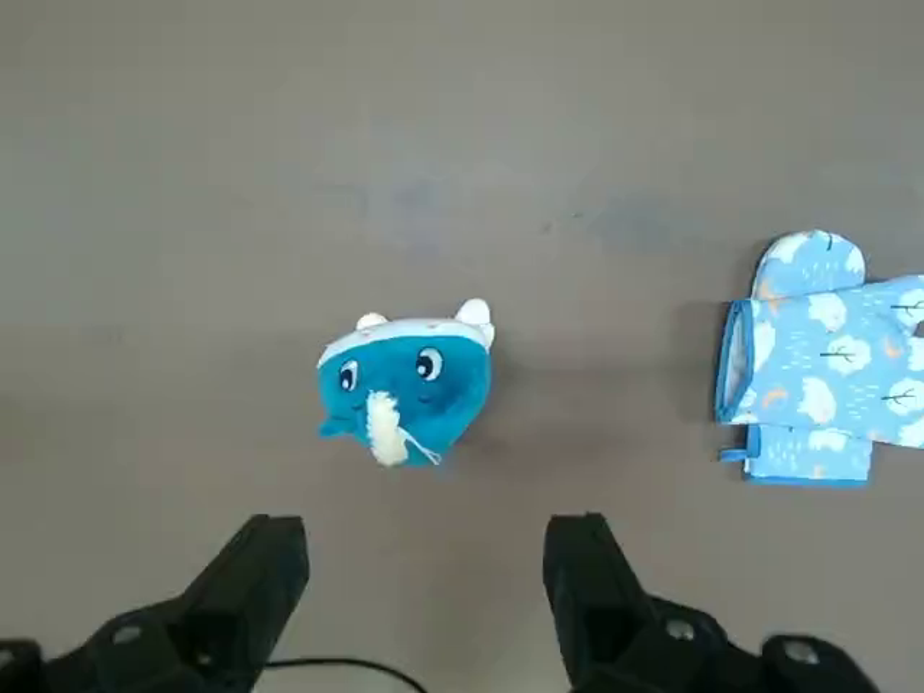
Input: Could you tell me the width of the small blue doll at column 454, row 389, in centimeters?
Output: 13.3 centimeters
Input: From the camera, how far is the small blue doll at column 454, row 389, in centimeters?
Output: 41.4 centimeters
